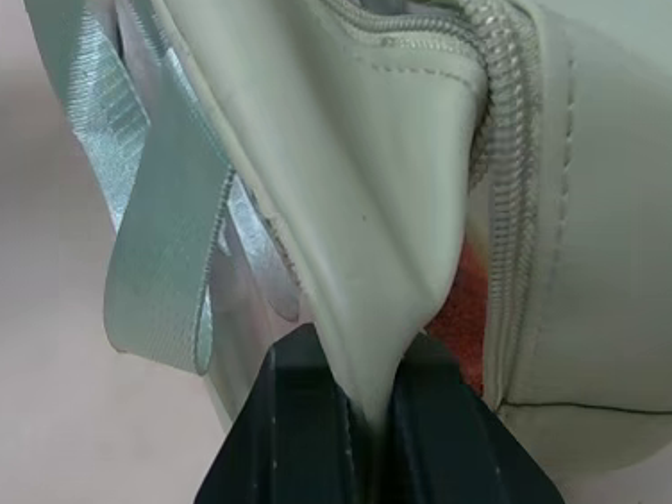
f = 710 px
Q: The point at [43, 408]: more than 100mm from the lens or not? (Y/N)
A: Y
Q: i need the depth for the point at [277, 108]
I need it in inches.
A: I'd say 3in.
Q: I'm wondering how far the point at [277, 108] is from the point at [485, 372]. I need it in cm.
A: About 4cm.
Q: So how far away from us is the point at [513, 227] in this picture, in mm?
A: Close to 84mm.
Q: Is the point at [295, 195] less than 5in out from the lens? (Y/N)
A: Y
